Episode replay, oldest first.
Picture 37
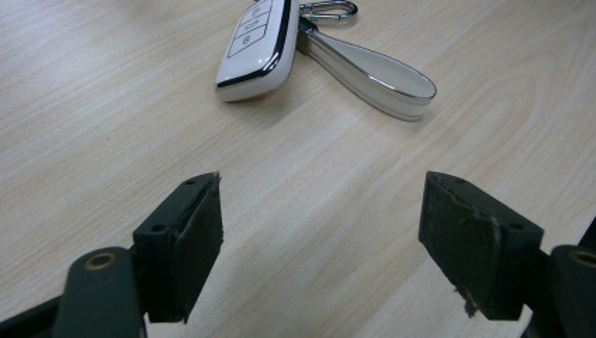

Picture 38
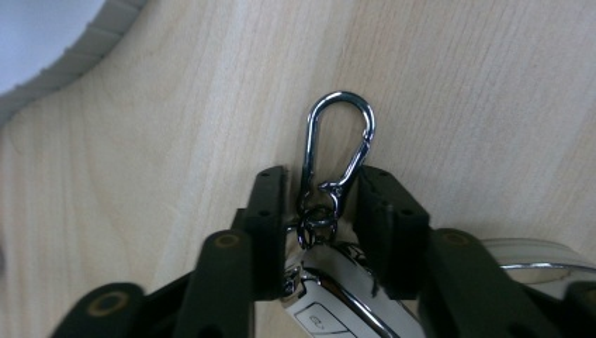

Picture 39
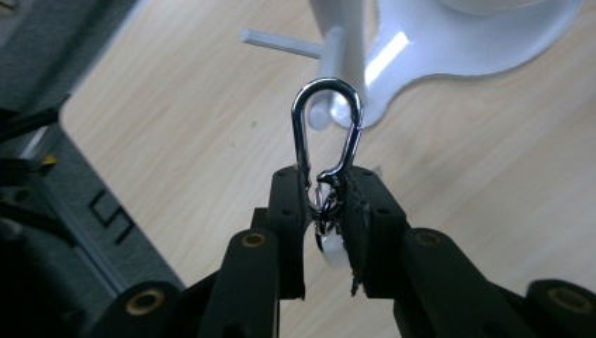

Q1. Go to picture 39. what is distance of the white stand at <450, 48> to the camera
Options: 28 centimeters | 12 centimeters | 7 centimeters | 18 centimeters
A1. 28 centimeters

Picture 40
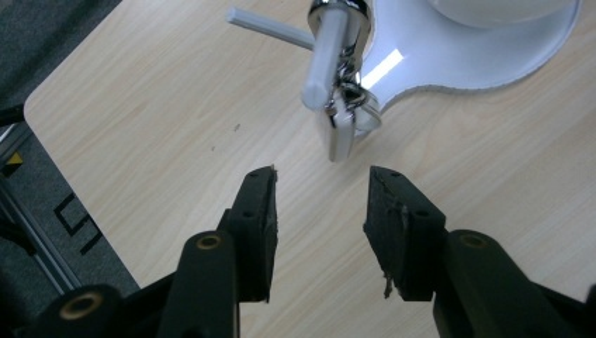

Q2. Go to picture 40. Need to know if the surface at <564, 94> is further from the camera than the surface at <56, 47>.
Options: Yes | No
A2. No

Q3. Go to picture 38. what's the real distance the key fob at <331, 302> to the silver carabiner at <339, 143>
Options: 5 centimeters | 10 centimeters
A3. 5 centimeters

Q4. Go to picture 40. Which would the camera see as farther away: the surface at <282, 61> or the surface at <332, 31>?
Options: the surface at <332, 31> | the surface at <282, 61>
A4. the surface at <282, 61>

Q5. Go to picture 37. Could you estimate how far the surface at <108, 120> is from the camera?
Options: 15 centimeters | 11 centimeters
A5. 15 centimeters

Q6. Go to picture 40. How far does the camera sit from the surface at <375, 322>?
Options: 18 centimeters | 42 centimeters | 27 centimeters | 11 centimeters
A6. 27 centimeters

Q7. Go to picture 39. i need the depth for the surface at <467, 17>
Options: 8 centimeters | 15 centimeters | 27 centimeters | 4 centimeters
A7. 27 centimeters

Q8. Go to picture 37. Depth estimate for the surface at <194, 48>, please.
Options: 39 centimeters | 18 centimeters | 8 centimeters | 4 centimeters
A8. 18 centimeters

